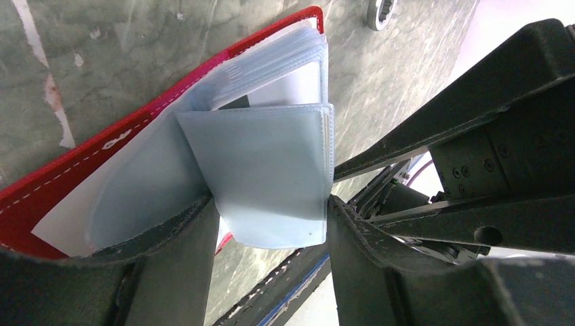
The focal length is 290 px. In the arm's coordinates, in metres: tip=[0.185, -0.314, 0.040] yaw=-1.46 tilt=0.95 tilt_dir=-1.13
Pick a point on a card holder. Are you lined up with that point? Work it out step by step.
Card holder: at (262, 147)
Going straight down, the gripper lands at: (274, 199)
Offset right in the image ≈ -0.016 m
Offset up in the image ≈ 0.041 m
Image right, in the arm's axes = (cos(yaw), sin(yaw)) = (cos(-1.46), sin(-1.46)) = (0.111, -0.994)
Image up, in the arm's axes = (-sin(yaw), cos(yaw)) = (0.994, 0.111)
Move = offset right × image right + offset up × image up = -0.016 × (0.111, -0.994) + 0.041 × (0.994, 0.111) = (0.039, 0.020) m
Target = tip + move = (0.185, -0.314) + (0.039, 0.020) = (0.224, -0.294) m
Length of the move = √(0.039² + 0.020²) = 0.044 m
Lined up (within 0.02 m)? 0.044 ≥ 0.02, so no
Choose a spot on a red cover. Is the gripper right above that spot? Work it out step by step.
Red cover: at (28, 198)
Going straight down, the gripper lands at: (274, 199)
Offset right in the image ≈ -0.081 m
Offset up in the image ≈ 0.041 m
Image right, in the arm's axes = (cos(yaw), sin(yaw)) = (cos(-1.46), sin(-1.46)) = (0.111, -0.994)
Image up, in the arm's axes = (-sin(yaw), cos(yaw)) = (0.994, 0.111)
Move = offset right × image right + offset up × image up = -0.081 × (0.111, -0.994) + 0.041 × (0.994, 0.111) = (0.032, 0.085) m
Target = tip + move = (0.185, -0.314) + (0.032, 0.085) = (0.217, -0.229) m
Length of the move = √(0.032² + 0.085²) = 0.091 m
Lined up (within 0.02 m)? 0.091 ≥ 0.02, so no
